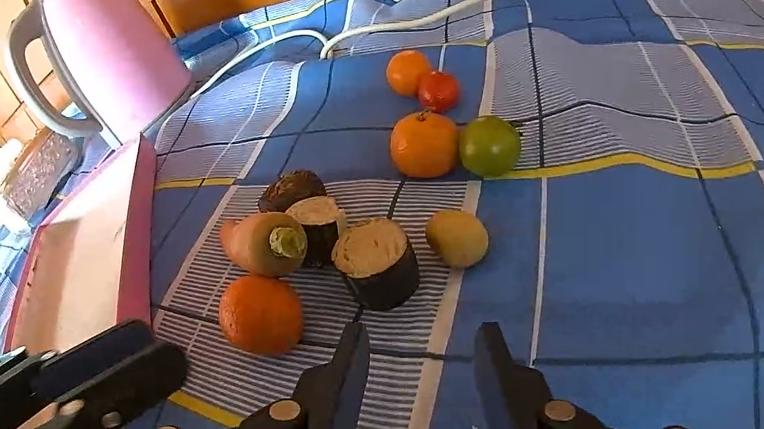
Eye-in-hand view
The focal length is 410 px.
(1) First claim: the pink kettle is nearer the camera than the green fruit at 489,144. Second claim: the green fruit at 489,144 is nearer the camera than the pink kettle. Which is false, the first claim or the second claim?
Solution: the first claim
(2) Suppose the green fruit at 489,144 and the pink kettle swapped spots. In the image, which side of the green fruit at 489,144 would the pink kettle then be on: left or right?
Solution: right
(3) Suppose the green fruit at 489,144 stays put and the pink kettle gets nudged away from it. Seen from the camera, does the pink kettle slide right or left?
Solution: left
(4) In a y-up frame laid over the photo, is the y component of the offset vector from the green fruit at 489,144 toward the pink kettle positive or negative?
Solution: positive
